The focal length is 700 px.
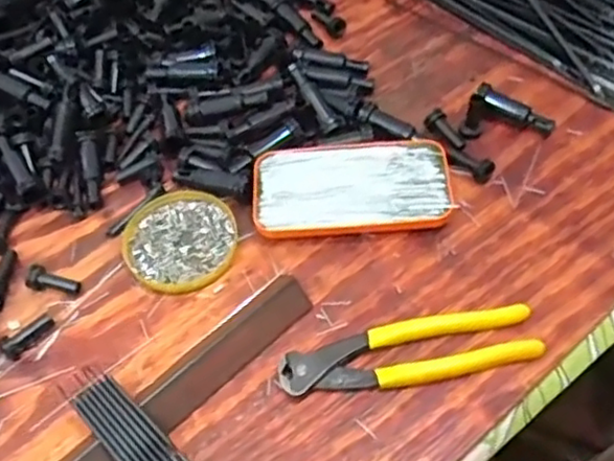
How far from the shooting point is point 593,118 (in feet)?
1.865

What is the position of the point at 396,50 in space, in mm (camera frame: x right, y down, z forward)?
(81, -163, 637)

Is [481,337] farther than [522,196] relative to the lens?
No

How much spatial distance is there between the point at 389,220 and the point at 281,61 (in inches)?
7.36

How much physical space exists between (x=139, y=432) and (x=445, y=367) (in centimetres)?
19.3

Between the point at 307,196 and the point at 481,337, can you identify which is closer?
the point at 481,337

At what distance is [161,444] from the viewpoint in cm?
41.8

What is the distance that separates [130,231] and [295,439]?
0.679 feet

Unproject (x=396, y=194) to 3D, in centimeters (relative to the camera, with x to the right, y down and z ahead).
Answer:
(6.5, -2.6, 51.2)

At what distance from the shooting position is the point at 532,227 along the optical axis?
51.3 cm

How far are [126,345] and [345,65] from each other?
303mm

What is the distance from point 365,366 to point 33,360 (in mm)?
227

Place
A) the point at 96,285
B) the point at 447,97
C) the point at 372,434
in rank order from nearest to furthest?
the point at 372,434
the point at 96,285
the point at 447,97

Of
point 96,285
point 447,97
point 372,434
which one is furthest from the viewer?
point 447,97

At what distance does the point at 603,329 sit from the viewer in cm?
48.9

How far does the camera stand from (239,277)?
502 mm

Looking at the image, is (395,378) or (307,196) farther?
(307,196)

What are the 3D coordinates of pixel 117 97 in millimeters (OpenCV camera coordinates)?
(-166, -117, 615)

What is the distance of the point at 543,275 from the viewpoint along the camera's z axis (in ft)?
1.617

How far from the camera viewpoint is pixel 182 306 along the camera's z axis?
19.53 inches

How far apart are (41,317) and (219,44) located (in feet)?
0.945

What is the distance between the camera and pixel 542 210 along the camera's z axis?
1.707ft

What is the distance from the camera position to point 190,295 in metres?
0.498
